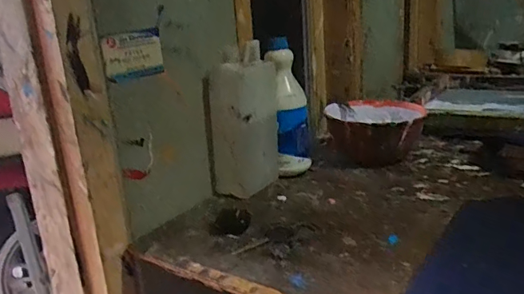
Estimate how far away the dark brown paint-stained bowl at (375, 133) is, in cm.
84.1
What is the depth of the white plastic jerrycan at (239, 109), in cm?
70.6
